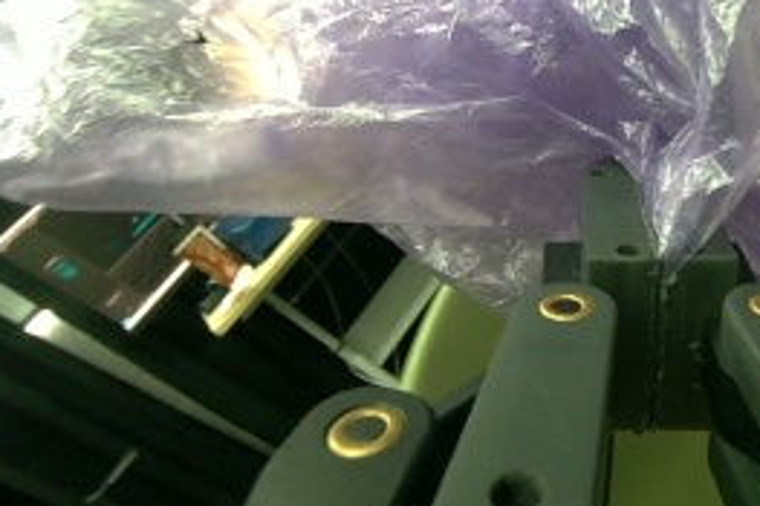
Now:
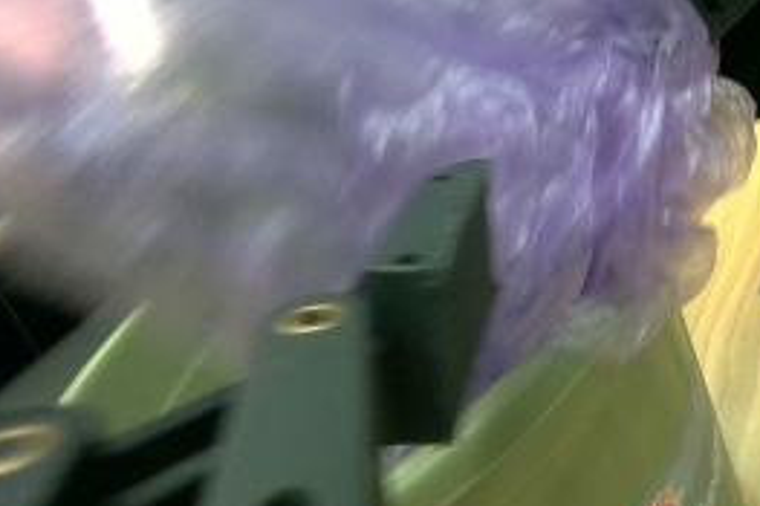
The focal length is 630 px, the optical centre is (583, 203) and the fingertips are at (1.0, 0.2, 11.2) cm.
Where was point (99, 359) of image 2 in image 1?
[425, 336]
